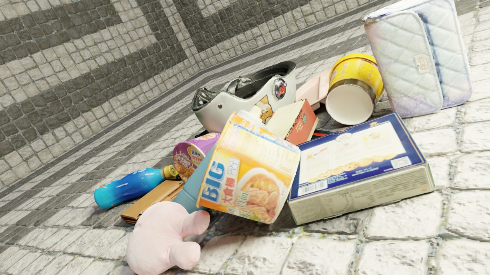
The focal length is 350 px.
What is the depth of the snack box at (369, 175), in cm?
52.4
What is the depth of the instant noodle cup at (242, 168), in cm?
51.5
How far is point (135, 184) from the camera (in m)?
0.847
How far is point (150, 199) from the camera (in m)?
0.752
